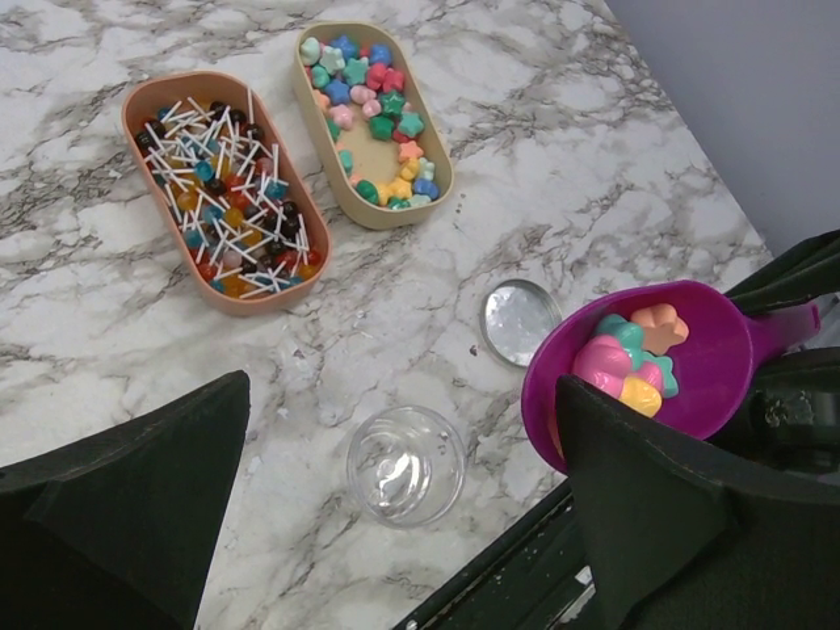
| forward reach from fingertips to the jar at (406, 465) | 9.4 centimetres. |
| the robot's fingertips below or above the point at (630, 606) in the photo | Above. |
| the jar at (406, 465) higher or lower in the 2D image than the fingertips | Lower. |
